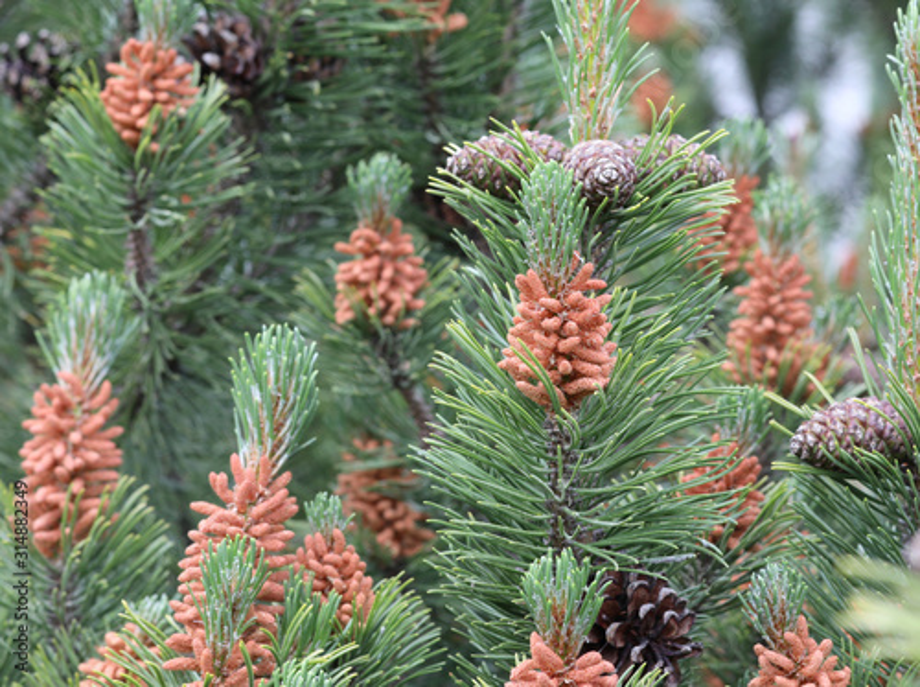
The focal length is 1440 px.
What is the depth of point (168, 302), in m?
0.597
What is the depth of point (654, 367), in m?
0.439
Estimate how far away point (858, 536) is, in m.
0.446
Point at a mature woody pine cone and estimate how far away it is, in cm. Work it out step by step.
Position in the image: (852, 431)
Edge pixels: (790, 441), (906, 426)
Apparent size = √((906 - 790)² + (441 - 426)²) = 117 px
Physical size ≈ 3.5 cm
Depth = focal length · physical size / apparent size = 1440 · 3.5 / 117 = 43.1 cm
